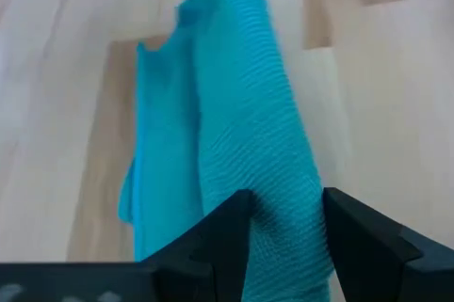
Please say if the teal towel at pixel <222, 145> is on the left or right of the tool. left
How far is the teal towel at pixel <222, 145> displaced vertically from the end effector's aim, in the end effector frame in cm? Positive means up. 1.8
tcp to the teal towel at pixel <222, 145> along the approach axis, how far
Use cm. 1.1
